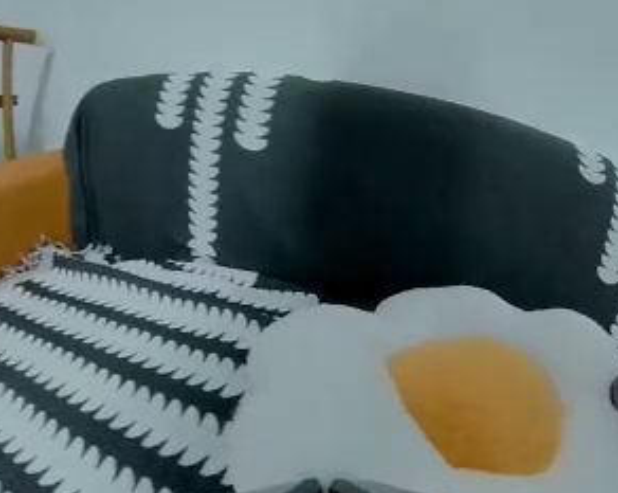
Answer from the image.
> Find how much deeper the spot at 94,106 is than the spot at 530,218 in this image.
9.8cm.
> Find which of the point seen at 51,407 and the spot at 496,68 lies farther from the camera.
The spot at 496,68.
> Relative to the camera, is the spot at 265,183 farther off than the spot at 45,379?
Yep.
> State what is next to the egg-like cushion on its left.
A dark and white striped, fringed cloth is to the left of the egg-like cushion.
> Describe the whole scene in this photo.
A sofa with an orange side is draped with dark fabric that has white scalloped patterns and a fringe. A white, wavy-edged cushion with an orange-yellow patch, resembling a fried egg, lies in front of the backrest. Behind the sofa is a plain pale wall, with part of a wooden object at the upper left.
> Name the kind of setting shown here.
It looks like an indoor seating area, with a sofa against a plain pale wall.
